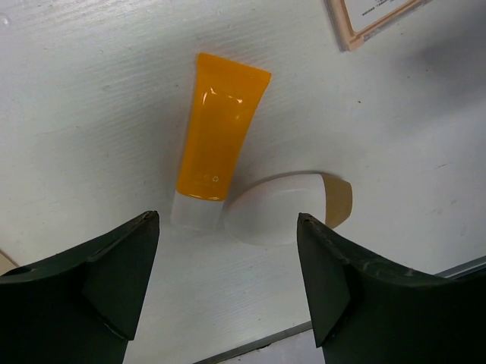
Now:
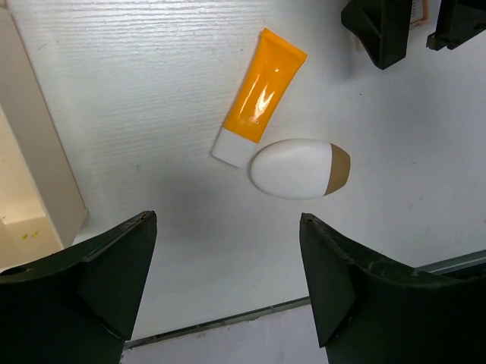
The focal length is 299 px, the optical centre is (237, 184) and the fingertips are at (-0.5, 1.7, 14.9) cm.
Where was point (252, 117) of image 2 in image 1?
[208, 174]
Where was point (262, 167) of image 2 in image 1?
[239, 219]
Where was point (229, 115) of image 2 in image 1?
[180, 175]
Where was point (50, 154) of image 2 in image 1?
out of view
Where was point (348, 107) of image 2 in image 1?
[344, 121]
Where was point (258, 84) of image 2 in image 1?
[207, 130]
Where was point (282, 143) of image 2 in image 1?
[260, 187]
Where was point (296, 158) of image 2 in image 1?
[279, 203]
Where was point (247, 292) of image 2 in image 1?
[252, 325]
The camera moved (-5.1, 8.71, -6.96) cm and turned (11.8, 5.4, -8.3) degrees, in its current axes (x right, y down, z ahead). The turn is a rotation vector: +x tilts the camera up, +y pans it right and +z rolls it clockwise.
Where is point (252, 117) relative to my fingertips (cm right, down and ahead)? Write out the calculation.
In image 1: (208, 174)
Lens distortion: small
Corrected for the turn = (208, 174) rotated by (-11.8, -5.4, 8.3) degrees = (176, 230)
Shift in y = 230 - 117 = 113 px
Pixels from centre = 230 - 184 = 46 px
Depth = (focal length · move down - pixels from centre · move ahead) / shift = (299 · 8.71 - 46 · (-6.96)) / 113 = (2604.29 - (-320.16)) / 113 = 2924.45 / 113 = 25.9 cm
Right of the camera = (x - centre x) · depth / focal length = (252 - 237) · 25.9 / 299 = 1.3 cm
Down from the camera = (y - centre y) · depth / focal length = (117 - 184) · 25.9 / 299 = -5.8 cm
Offset = (right, down, depth) - fingertips = (1.3, -5.8, 25.9) - (-0.5, 1.7, 14.9) = (1.8, -7.5, 11.0) cm
Is that point where the fingertips would close? no
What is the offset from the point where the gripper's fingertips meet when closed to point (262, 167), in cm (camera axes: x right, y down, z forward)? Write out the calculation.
In image 1: (239, 219)
Lens distortion: small
Corrected for the turn = (239, 219) rotated by (-11.8, -5.4, 8.3) degrees = (200, 282)
Shift in y = 282 - 167 = 115 px
Pixels from centre = 282 - 184 = 98 px
Depth = (focal length · move down - pixels from centre · move ahead) / shift = (299 · 8.71 - 98 · (-6.96)) / 115 = (2604.29 - (-682.08)) / 115 = 3286.37 / 115 = 28.6 cm
Right of the camera = (x - centre x) · depth / focal length = (262 - 237) · 28.6 / 299 = 2.4 cm
Down from the camera = (y - centre y) · depth / focal length = (167 - 184) · 28.6 / 299 = -1.6 cm
Offset = (right, down, depth) - fingertips = (2.4, -1.6, 28.6) - (-0.5, 1.7, 14.9) = (2.9, -3.3, 13.7) cm
Is that point where the fingertips would close? no
